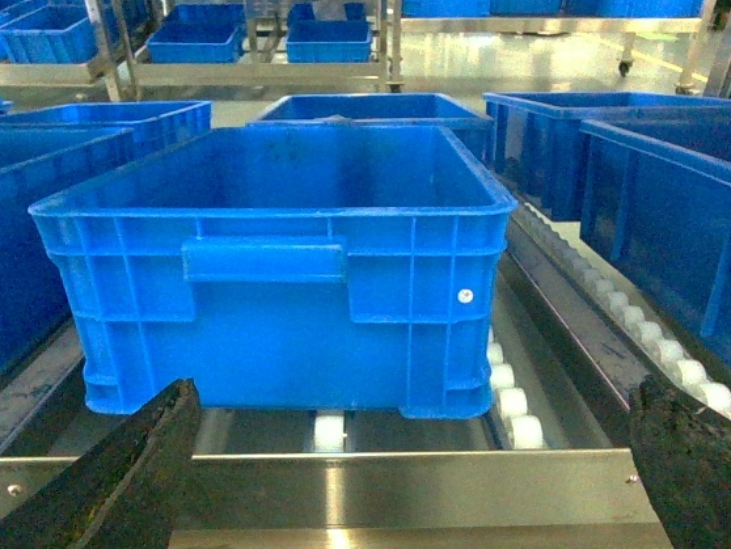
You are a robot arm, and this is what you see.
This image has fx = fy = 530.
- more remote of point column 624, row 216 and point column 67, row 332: Point column 624, row 216
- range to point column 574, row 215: 79.3 cm
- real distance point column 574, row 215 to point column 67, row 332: 68.4 cm
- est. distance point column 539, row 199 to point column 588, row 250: 12.3 cm
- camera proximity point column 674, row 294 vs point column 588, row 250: Point column 674, row 294
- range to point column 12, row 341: 47.6 cm
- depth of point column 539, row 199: 86.6 cm
